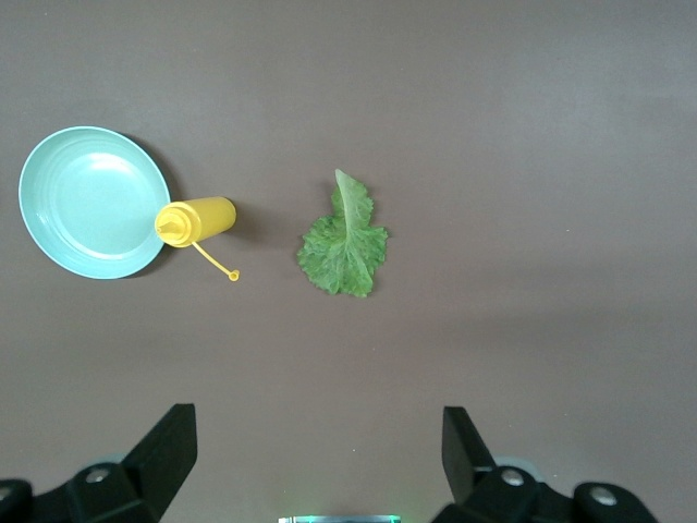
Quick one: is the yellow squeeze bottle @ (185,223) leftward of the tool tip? yes
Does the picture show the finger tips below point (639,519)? no
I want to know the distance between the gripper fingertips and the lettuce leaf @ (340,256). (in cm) 41.1 cm
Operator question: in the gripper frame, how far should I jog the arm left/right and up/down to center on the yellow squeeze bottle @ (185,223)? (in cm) left by 15.5 cm / up by 6.9 cm
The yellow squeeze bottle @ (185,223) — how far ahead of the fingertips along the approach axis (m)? 0.275 m
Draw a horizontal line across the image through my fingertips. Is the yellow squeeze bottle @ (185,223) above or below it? above
